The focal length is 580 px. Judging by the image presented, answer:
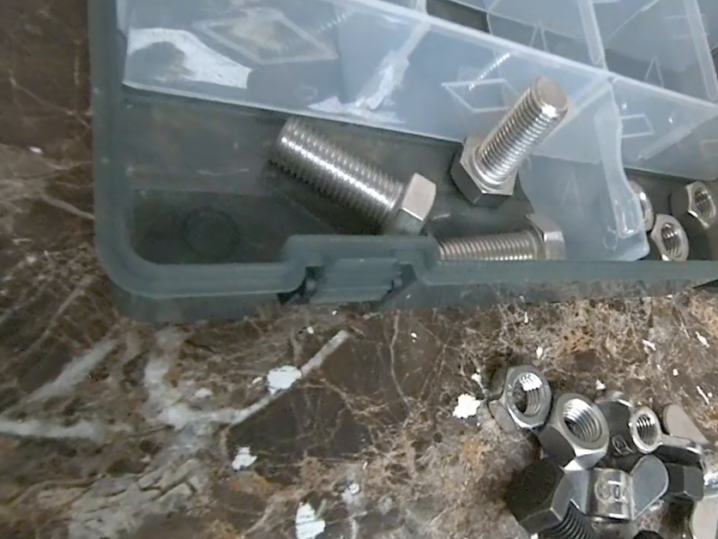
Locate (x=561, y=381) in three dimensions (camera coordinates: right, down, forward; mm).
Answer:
(81, 42, 219)

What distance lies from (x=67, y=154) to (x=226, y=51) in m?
0.049

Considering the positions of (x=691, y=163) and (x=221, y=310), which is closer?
(x=221, y=310)

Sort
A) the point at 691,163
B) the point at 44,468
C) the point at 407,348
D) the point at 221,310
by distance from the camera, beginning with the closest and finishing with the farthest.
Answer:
the point at 44,468, the point at 221,310, the point at 407,348, the point at 691,163

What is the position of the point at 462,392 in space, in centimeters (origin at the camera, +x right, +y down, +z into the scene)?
(3.7, 4.1, 20.0)

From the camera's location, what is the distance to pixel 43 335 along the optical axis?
0.533 ft

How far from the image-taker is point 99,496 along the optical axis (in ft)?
0.512

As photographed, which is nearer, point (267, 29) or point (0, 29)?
point (267, 29)

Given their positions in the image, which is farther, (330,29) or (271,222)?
(271,222)

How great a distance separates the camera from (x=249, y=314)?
0.594 ft

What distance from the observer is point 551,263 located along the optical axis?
0.551 ft

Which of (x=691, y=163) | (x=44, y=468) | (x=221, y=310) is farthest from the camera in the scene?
(x=691, y=163)

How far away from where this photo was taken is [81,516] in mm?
154

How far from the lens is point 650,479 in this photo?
202mm

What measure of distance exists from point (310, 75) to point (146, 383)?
3.61 inches

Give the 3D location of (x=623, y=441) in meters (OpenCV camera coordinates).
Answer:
(0.102, 0.063, 0.205)

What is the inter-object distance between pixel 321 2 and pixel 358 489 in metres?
0.127

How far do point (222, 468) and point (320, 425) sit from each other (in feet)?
0.093

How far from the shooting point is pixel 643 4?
25.2 centimetres

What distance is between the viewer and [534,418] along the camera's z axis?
196 mm

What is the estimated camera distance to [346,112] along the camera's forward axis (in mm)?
201

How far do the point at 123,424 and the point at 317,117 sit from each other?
0.105 m

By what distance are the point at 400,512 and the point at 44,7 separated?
6.63 inches
